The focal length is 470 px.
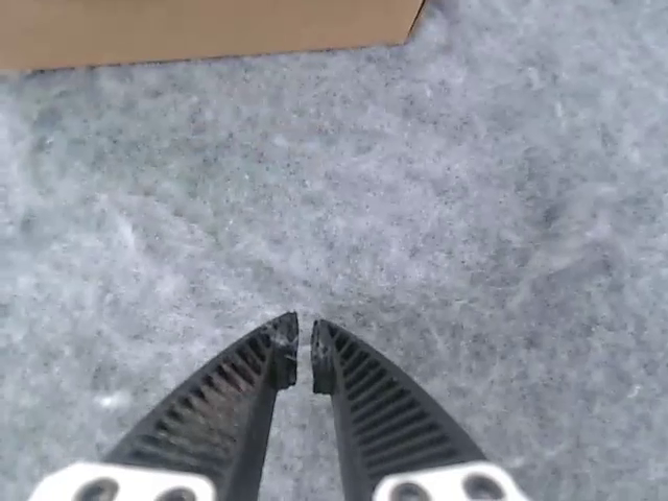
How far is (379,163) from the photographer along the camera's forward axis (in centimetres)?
16.5

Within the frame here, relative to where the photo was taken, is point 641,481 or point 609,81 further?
point 609,81

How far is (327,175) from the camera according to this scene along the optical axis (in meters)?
0.163

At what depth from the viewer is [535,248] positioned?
0.528ft

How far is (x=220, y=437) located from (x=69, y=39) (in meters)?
0.138

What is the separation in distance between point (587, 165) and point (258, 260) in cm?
12.1

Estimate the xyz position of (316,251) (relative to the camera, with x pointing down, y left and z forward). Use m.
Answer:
(0.000, 0.009, 0.157)

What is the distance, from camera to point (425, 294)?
0.155 metres

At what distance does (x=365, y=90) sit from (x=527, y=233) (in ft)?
0.252

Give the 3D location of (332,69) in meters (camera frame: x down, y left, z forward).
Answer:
(-0.067, 0.004, 0.173)

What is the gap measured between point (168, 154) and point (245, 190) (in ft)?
0.096

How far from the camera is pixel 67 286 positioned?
0.149 m

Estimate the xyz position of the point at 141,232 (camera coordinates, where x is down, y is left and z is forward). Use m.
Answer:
(-0.006, 0.066, 0.154)

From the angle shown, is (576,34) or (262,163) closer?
(262,163)

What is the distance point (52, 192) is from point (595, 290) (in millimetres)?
184

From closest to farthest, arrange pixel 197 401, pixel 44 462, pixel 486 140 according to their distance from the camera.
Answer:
pixel 197 401, pixel 44 462, pixel 486 140

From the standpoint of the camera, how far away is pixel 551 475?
14.5 cm

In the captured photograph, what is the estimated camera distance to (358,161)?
0.165 m

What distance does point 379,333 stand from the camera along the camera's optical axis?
0.151 metres

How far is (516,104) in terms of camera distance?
6.82 inches

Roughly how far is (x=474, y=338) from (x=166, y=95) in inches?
5.32

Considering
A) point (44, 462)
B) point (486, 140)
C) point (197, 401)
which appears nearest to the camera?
point (197, 401)

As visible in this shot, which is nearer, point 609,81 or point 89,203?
point 89,203
